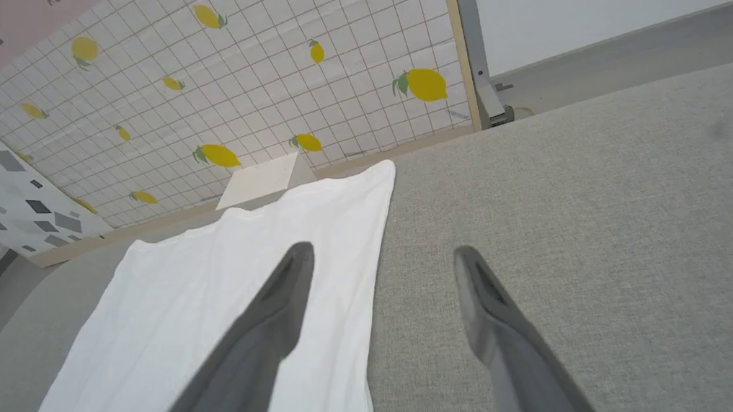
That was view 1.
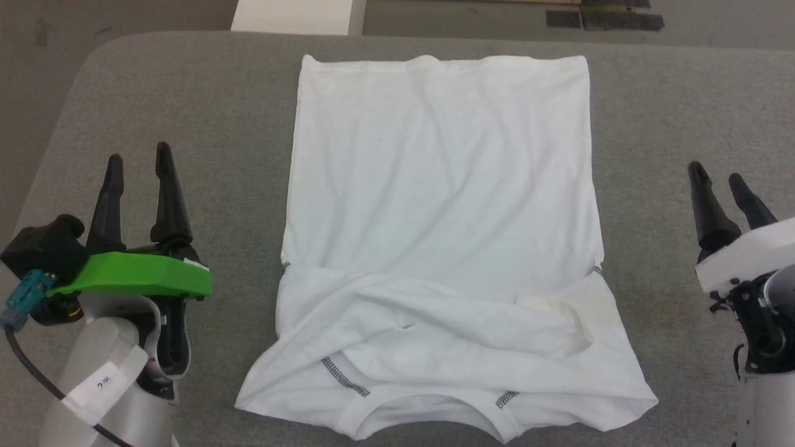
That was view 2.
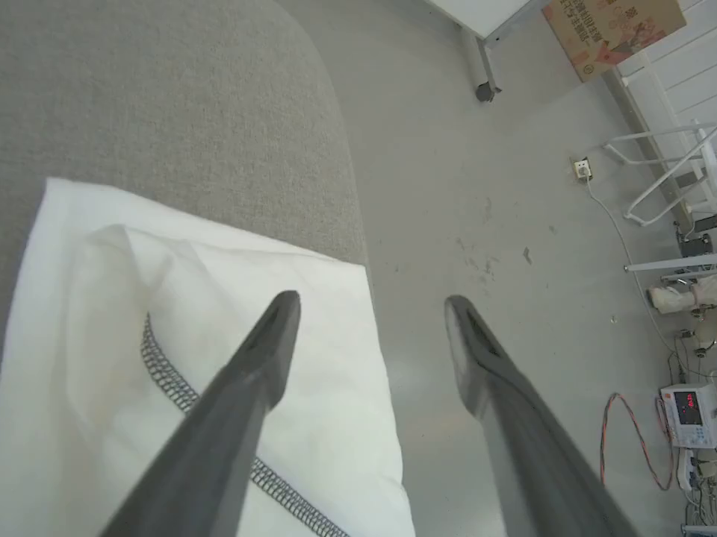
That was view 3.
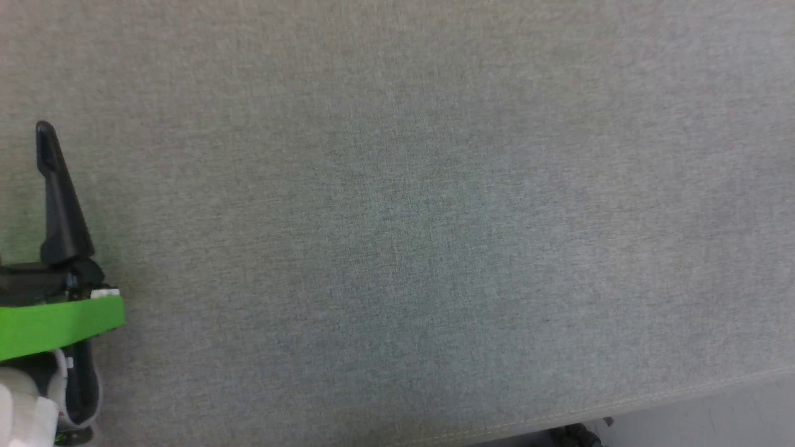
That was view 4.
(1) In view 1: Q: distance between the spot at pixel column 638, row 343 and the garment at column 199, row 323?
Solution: around 318 mm
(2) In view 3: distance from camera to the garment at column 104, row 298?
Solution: around 153 mm
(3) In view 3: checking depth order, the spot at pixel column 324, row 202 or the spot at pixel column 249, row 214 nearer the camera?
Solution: the spot at pixel column 249, row 214
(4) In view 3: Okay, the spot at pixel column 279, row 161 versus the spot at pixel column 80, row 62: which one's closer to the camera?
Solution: the spot at pixel column 80, row 62
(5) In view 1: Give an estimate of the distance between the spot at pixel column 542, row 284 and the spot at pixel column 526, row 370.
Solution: around 170 mm
